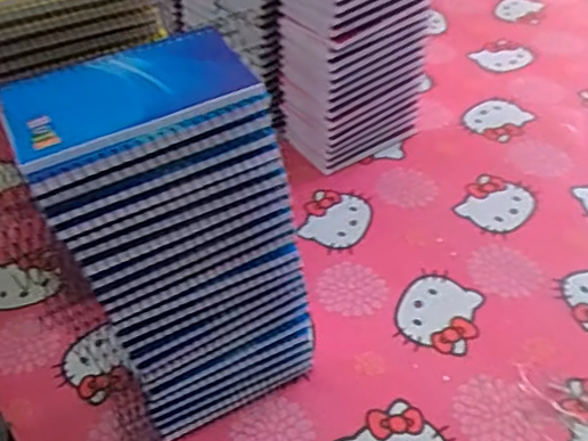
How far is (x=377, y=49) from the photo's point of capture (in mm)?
667

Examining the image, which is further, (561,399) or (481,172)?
(481,172)

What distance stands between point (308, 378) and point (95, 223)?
0.253 m

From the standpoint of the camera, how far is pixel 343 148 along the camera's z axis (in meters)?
0.724

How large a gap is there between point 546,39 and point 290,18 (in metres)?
0.452

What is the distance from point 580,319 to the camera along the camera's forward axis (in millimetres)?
568

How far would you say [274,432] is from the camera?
20.12 inches

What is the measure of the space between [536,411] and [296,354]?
0.191 metres

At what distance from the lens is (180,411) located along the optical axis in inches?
19.64

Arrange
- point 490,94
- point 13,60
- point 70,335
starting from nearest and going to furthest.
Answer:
1. point 13,60
2. point 70,335
3. point 490,94

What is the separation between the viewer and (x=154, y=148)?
0.344 meters

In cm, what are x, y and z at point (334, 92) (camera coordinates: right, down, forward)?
(4.1, -12.9, 66.6)

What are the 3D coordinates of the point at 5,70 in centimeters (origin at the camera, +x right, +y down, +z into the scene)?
(-20.5, -10.7, 47.3)

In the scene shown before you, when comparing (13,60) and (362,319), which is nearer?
(13,60)

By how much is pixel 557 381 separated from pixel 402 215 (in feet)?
0.760

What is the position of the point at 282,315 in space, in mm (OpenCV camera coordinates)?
(-9, 70, 487)

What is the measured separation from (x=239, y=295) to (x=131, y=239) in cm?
9.9

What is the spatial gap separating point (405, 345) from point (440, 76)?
1.403ft

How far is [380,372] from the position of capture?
21.28 inches

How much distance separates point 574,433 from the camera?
0.489m

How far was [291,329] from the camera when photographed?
19.78 inches

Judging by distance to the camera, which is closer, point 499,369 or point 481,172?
point 499,369

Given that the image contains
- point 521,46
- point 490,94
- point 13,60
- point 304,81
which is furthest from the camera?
point 521,46
